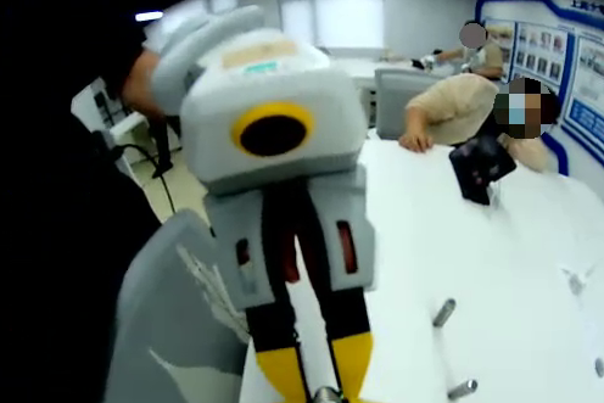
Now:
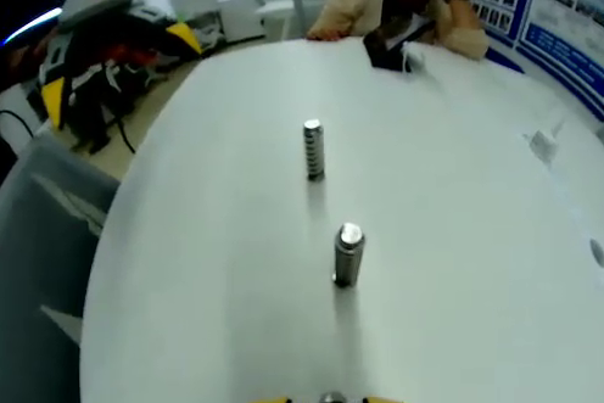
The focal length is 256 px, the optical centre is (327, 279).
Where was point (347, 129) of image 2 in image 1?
[454, 279]
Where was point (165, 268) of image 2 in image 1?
hidden
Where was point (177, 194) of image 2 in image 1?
hidden
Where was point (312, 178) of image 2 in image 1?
[436, 324]
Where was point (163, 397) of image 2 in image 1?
out of view
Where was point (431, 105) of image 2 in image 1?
[506, 250]
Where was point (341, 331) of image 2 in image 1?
out of view
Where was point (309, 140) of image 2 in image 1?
[447, 310]
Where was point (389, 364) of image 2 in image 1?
out of view
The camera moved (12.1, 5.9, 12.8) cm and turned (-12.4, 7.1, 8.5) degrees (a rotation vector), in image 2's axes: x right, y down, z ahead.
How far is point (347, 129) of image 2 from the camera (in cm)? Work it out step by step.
Match in image 1: (454, 279)
Lens distortion: too large to triangulate
Depth by eye ≈ 24.5 cm
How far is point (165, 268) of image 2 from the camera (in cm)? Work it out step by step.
Match in image 1: hidden, so can't triangulate
Depth by eye ≈ 18.3 cm
